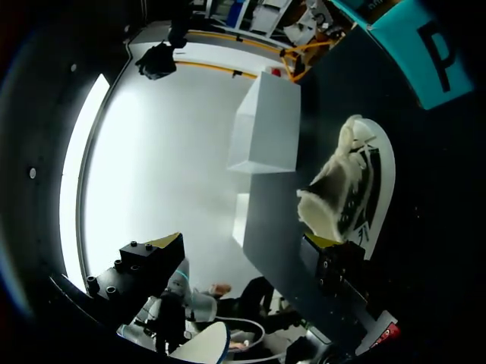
Please report the distance between the lens and the shoe at (x=349, y=190). Reply in plain English.

The depth is 15.7 cm.

How far is the surface at (x=247, y=73) from where the picture was taken? Reply in plain English.

124.6 cm or so.

What is the depth value of the surface at (x=238, y=128)? Reply in plain English.

Close to 76.9 cm.

